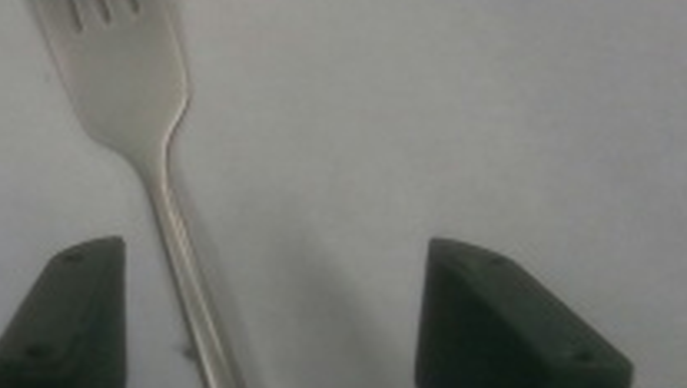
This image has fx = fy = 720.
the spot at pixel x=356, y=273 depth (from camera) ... 14.2 centimetres
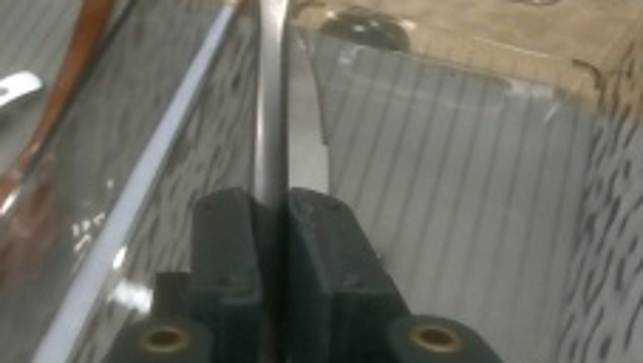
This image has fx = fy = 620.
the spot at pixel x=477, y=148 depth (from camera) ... 29.3 centimetres
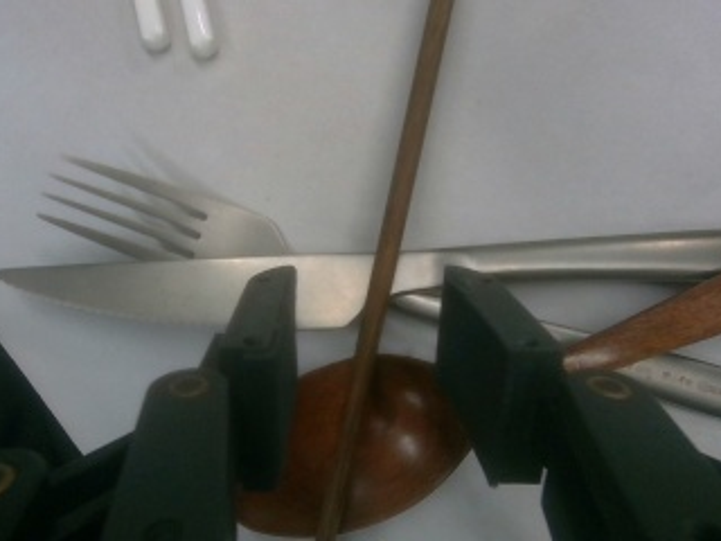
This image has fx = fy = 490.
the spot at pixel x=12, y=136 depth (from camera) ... 14.4 centimetres
